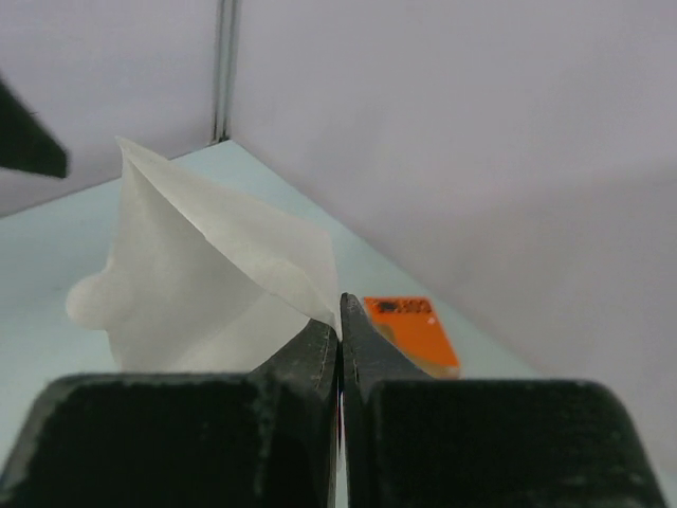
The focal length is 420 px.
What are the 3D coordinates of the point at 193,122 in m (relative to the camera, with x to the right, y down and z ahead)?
(-0.325, -0.291, 0.892)

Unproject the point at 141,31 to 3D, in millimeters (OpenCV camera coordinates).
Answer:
(-340, -379, 688)

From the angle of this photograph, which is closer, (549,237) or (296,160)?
(549,237)

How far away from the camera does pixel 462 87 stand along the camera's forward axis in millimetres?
586

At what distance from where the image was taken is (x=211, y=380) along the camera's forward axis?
0.034 m

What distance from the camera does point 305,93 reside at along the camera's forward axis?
764 millimetres

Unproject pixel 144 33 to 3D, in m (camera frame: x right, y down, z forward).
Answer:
(-0.336, -0.378, 0.692)

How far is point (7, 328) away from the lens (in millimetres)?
525

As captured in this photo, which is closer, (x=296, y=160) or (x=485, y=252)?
(x=485, y=252)

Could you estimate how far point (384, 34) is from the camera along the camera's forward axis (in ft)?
2.042

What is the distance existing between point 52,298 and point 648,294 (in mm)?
818

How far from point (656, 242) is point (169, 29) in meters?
0.828

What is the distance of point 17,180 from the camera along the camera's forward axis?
680 millimetres

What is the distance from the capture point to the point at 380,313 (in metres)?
0.623

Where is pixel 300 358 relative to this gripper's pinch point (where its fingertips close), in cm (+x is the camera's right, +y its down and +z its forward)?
(-0.8, 0.5, -6.1)

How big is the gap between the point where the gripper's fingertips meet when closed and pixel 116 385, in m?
0.117

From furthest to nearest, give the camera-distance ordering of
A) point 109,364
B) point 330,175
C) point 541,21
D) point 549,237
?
1. point 330,175
2. point 549,237
3. point 109,364
4. point 541,21

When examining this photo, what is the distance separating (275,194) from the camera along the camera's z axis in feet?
2.802

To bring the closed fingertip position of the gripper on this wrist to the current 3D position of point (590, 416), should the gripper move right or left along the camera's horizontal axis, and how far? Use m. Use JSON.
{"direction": "right", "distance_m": 0.021}

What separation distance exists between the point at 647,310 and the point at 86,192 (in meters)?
0.901

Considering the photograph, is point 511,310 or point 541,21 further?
point 511,310

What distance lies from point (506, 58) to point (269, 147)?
0.513 m

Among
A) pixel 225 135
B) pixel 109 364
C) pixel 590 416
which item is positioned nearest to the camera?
pixel 590 416

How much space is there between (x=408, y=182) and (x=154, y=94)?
1.668ft

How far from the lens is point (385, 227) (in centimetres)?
78.6

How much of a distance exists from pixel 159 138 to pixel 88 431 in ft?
3.047

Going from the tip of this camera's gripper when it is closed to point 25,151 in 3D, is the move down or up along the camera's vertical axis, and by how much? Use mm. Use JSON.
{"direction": "up", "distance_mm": 65}
